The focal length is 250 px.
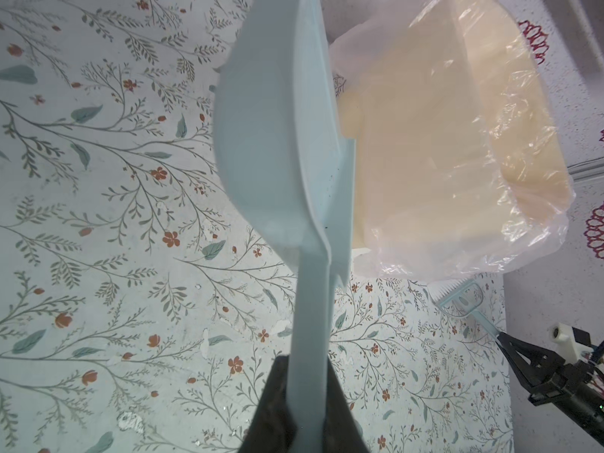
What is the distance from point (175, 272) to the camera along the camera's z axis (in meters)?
0.299

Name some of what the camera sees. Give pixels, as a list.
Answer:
- pale blue-grey plastic dustpan (270,157)

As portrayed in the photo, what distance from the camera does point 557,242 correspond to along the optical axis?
9.33 inches

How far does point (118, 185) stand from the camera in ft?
0.930

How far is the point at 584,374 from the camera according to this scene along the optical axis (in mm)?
402

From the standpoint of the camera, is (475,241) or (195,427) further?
(195,427)

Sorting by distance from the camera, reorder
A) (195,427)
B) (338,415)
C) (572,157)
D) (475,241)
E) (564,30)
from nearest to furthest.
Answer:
1. (338,415)
2. (475,241)
3. (195,427)
4. (564,30)
5. (572,157)

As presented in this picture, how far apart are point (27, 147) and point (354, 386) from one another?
0.496 m

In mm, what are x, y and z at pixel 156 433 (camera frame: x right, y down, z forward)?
(-151, 201, 264)

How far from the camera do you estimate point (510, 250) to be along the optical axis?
0.703 feet

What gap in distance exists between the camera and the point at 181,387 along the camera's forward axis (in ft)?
0.927

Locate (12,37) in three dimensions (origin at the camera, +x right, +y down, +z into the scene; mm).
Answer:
(-295, -181, 255)

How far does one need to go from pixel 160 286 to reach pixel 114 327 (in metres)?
0.054

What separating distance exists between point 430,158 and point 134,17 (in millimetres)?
394

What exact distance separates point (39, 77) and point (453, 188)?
1.356ft

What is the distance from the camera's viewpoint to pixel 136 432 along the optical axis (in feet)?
0.839

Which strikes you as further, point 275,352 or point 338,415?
point 275,352

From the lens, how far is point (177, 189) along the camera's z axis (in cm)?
31.6
